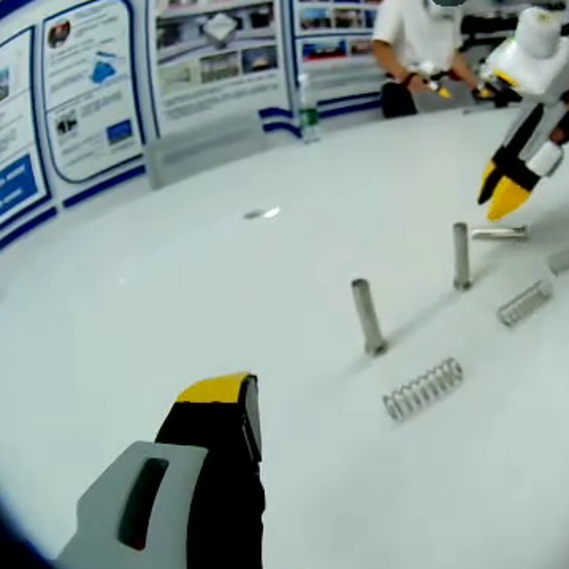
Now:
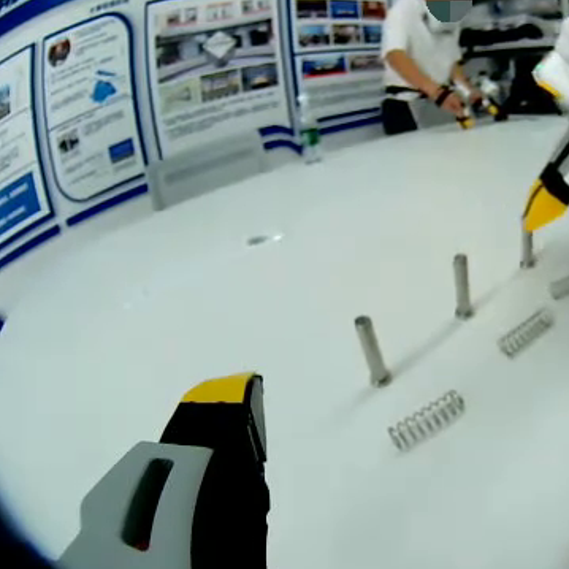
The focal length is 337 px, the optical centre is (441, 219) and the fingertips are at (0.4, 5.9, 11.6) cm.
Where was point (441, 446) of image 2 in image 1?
[439, 417]
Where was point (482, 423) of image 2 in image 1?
[480, 395]
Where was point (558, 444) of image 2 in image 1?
[559, 417]
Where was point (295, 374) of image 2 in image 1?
[289, 345]
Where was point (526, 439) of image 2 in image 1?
[527, 411]
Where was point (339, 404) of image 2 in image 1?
[334, 374]
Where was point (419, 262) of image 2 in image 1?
[413, 235]
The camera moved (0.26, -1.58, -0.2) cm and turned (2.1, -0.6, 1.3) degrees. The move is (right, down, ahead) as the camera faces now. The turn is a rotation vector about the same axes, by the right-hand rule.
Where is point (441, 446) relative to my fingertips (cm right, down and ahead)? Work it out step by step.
Same point in image 1: (439, 417)
Lens distortion: too large to triangulate
Depth by eye ≈ 16.8 cm
Right of the camera ≈ 0.0 cm
Down from the camera ≈ 13.5 cm
From the fingertips = (right, down, depth) − fingertips = (0.0, 13.5, 16.8) − (0.4, 5.9, 11.6) = (-0.4, 7.6, 5.2) cm
Between the fingers? no
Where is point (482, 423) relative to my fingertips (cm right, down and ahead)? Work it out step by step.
Same point in image 1: (480, 395)
Lens distortion: too large to triangulate
Depth by eye ≈ 18.1 cm
Right of the camera ≈ 2.6 cm
Down from the camera ≈ 12.7 cm
From the fingertips = (right, down, depth) − fingertips = (2.6, 12.7, 18.1) − (0.4, 5.9, 11.6) = (2.2, 6.8, 6.5) cm
Between the fingers? no
